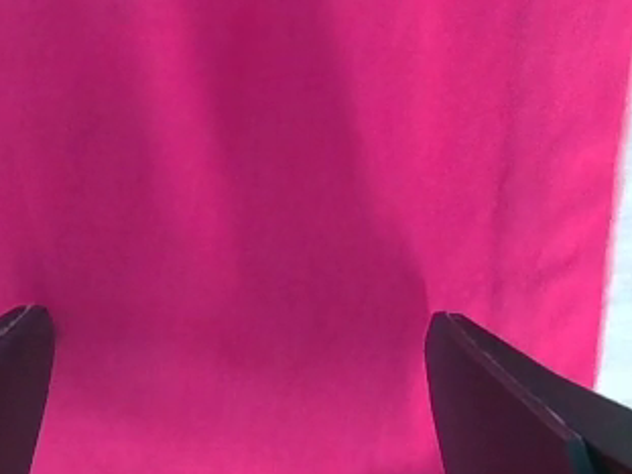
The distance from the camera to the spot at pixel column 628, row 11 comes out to 14.9 centimeters.
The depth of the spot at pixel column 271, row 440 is 16.5 centimeters.
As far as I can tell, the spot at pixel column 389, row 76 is 14.6 centimeters from the camera.
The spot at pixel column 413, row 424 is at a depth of 16.9 centimeters.
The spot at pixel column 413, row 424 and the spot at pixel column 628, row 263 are 5.5 centimeters apart.
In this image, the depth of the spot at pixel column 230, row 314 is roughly 15.5 centimeters.
